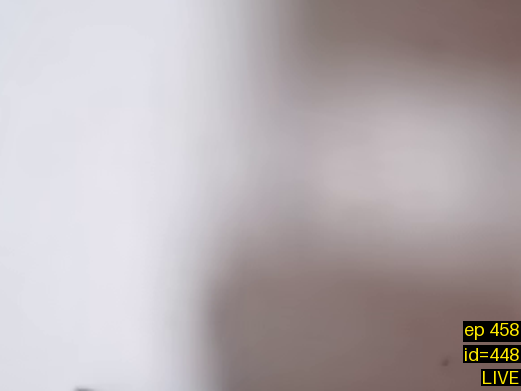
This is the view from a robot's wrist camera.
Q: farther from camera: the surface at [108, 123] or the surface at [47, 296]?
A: the surface at [47, 296]
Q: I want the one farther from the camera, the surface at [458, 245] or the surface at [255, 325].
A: the surface at [255, 325]
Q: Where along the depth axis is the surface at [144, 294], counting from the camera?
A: approximately 14.8 cm
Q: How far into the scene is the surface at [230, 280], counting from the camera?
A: approximately 13.6 cm
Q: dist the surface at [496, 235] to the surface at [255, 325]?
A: approximately 5.3 cm
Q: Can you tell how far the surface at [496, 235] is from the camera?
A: approximately 11.0 cm
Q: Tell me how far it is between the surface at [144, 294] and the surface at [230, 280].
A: approximately 2.5 cm
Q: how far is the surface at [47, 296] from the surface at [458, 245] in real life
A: approximately 10.6 cm
